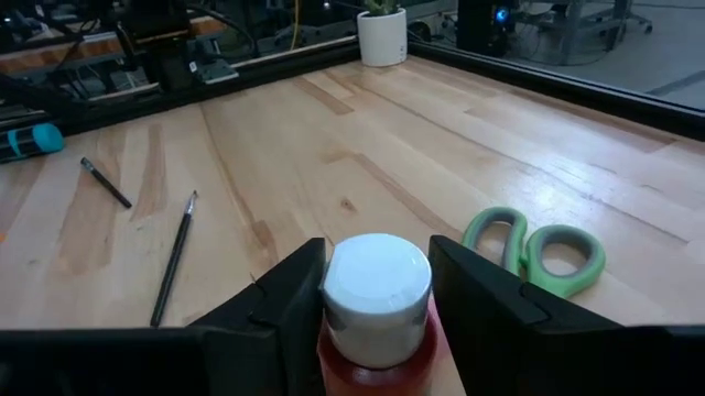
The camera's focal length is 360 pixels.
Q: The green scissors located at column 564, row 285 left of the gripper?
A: No.
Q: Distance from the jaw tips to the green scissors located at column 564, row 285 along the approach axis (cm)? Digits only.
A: 5.8
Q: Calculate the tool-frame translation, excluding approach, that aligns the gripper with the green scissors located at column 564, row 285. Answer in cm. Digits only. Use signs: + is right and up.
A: 9.8, -5.0
